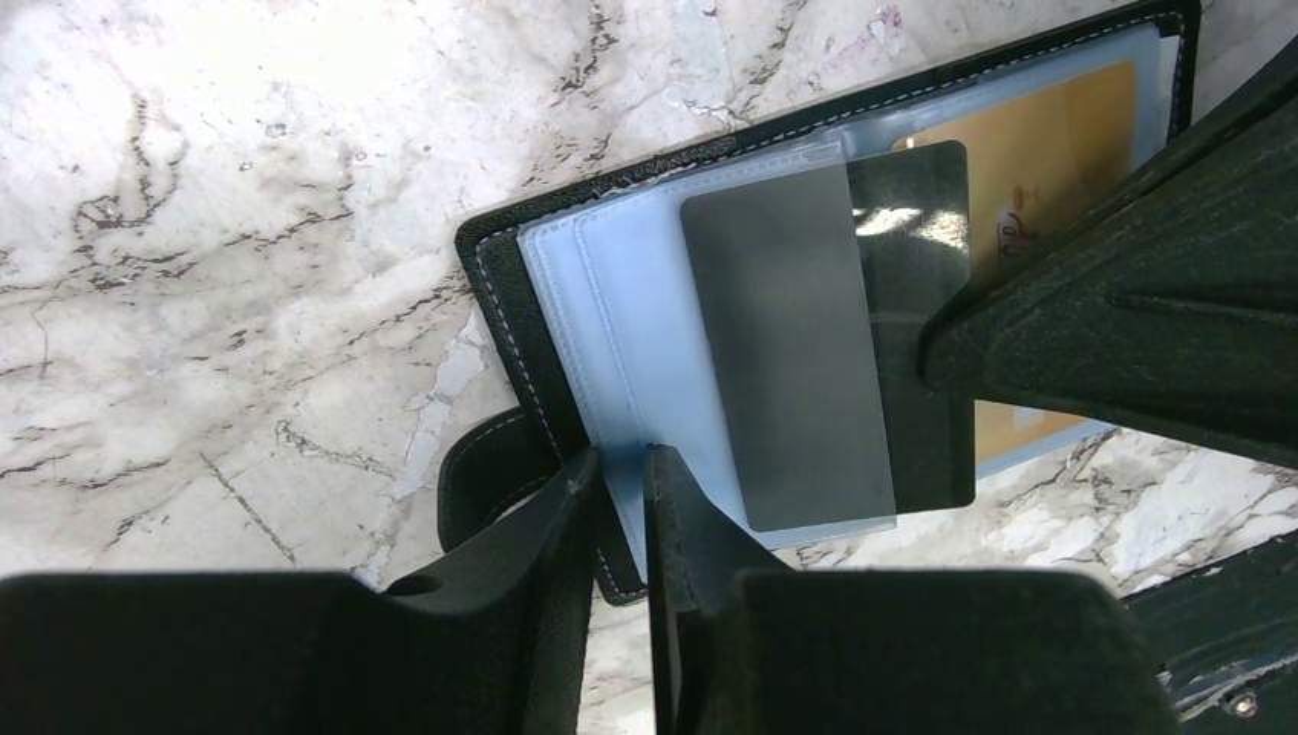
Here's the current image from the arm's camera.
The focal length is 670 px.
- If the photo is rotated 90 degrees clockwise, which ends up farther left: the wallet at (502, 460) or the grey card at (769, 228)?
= the wallet
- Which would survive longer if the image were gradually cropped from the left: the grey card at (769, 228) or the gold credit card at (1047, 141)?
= the gold credit card
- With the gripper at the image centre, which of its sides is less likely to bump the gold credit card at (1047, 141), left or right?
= left
